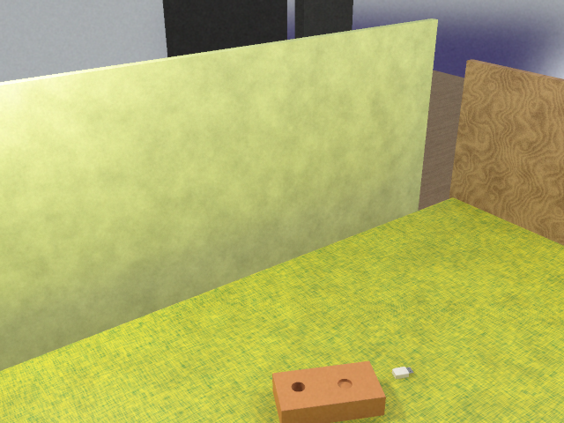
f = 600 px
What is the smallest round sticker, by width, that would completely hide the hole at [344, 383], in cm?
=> 2
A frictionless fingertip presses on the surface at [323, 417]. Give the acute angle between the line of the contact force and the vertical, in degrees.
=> 90
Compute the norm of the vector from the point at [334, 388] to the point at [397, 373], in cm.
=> 13
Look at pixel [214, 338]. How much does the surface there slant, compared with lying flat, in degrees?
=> 0
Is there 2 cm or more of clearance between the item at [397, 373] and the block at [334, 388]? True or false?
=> true
